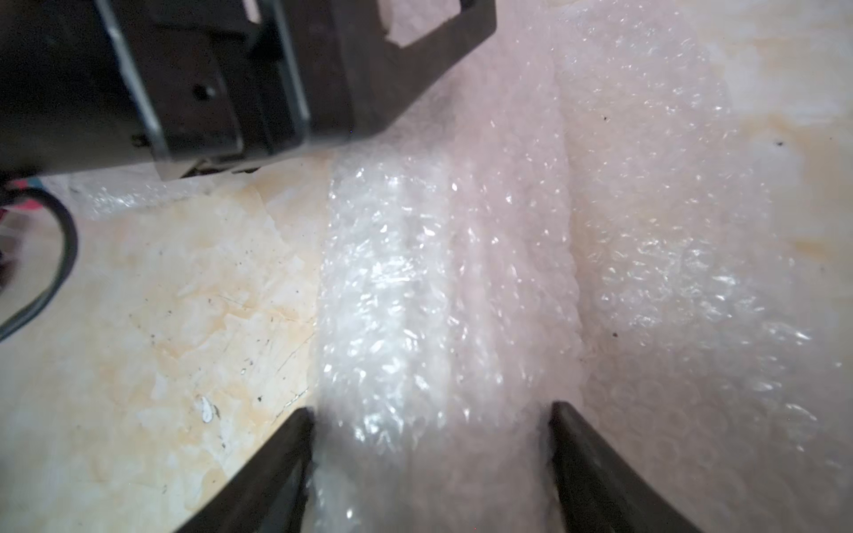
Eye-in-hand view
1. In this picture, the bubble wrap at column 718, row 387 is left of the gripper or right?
Right.
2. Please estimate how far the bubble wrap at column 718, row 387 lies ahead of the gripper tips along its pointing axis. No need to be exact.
1in.
